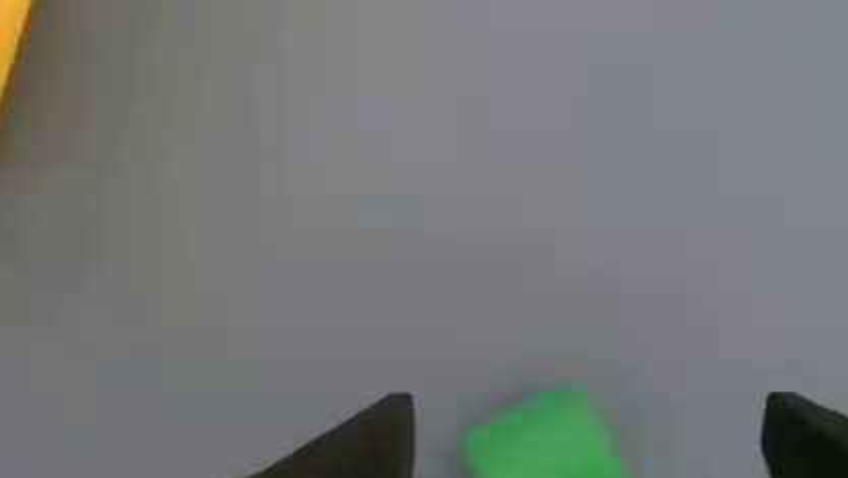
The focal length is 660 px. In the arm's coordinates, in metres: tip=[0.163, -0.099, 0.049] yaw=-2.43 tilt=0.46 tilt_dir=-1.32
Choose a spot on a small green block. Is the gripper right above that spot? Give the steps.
Small green block: pixel (547, 476)
Going straight down, the gripper lands at: (519, 389)
Error right in the picture ≈ 0.002 m
Error up in the picture ≈ -0.018 m
Picture right, in the arm's axes = (cos(yaw), sin(yaw)) = (cos(-2.43), sin(-2.43)) = (-0.757, -0.653)
Picture up, in the arm's axes = (-sin(yaw), cos(yaw)) = (0.653, -0.757)
Move = error right × picture right + error up × picture up = 0.002 × (-0.757, -0.653) + (-0.018) × (0.653, -0.757) = (-0.013, 0.012) m
Goal = tip + move = (0.163, -0.099) + (-0.013, 0.012) = (0.150, -0.087) m
Distance to move = √((-0.013)² + 0.012²) = 0.018 m
Lined up (within 0.02 m)? 0.018 < 0.02, so yes
